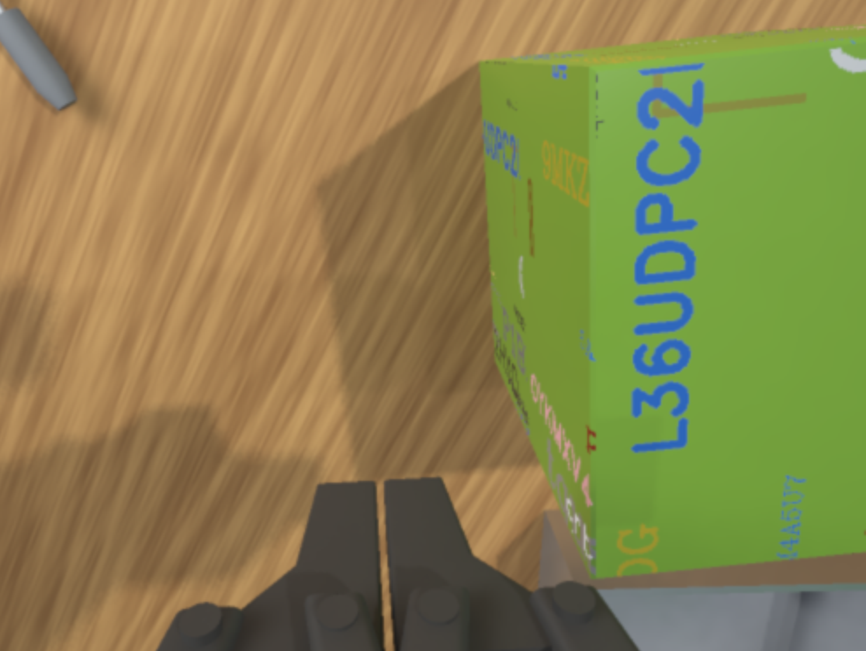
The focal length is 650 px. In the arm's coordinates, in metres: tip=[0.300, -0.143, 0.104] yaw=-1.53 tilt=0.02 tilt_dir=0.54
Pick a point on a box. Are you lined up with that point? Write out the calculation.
Box: pixel (686, 292)
Going straight down, the gripper lands at: (370, 269)
Offset right in the image ≈ 0.053 m
Offset up in the image ≈ 0.027 m (measured in the arm's xy plane; from this camera angle, the point appears below the landing spot)
Image right, in the arm's axes = (cos(yaw), sin(yaw)) = (cos(-1.53), sin(-1.53)) = (0.041, -0.999)
Image up, in the arm's axes = (-sin(yaw), cos(yaw)) = (0.999, 0.041)
Move = offset right × image right + offset up × image up = 0.053 × (0.041, -0.999) + 0.027 × (0.999, 0.041) = (0.029, -0.052) m
Target = tip + move = (0.300, -0.143) + (0.029, -0.052) = (0.329, -0.195) m
Length of the move = √(0.029² + (-0.052)²) = 0.060 m
Lined up (within 0.02 m)? 0.060 ≥ 0.02, so no
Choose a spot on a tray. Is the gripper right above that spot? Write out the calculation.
Tray: pixel (742, 644)
Going straight down, the gripper lands at: (370, 269)
Offset right in the image ≈ 0.142 m
Offset up in the image ≈ -0.162 m
Image right, in the arm's axes = (cos(yaw), sin(yaw)) = (cos(-1.53), sin(-1.53)) = (0.041, -0.999)
Image up, in the arm's axes = (-sin(yaw), cos(yaw)) = (0.999, 0.041)
Move = offset right × image right + offset up × image up = 0.142 × (0.041, -0.999) + (-0.162) × (0.999, 0.041) = (-0.156, -0.148) m
Target = tip + move = (0.300, -0.143) + (-0.156, -0.148) = (0.144, -0.291) m
Length of the move = √((-0.156)² + (-0.148)²) = 0.215 m
Lined up (within 0.02 m)? 0.215 ≥ 0.02, so no
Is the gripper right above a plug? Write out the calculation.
Plug: pixel (21, 41)
Going straight down, the gripper lands at: (370, 269)
Offset right in the image ≈ -0.093 m
Offset up in the image ≈ 0.074 m
Image right, in the arm's axes = (cos(yaw), sin(yaw)) = (cos(-1.53), sin(-1.53)) = (0.041, -0.999)
Image up, in the arm's axes = (-sin(yaw), cos(yaw)) = (0.999, 0.041)
Move = offset right × image right + offset up × image up = -0.093 × (0.041, -0.999) + 0.074 × (0.999, 0.041) = (0.070, 0.096) m
Target = tip + move = (0.300, -0.143) + (0.070, 0.096) = (0.370, -0.047) m
Length of the move = √(0.070² + 0.096²) = 0.119 m
Lined up (within 0.02 m)? 0.119 ≥ 0.02, so no
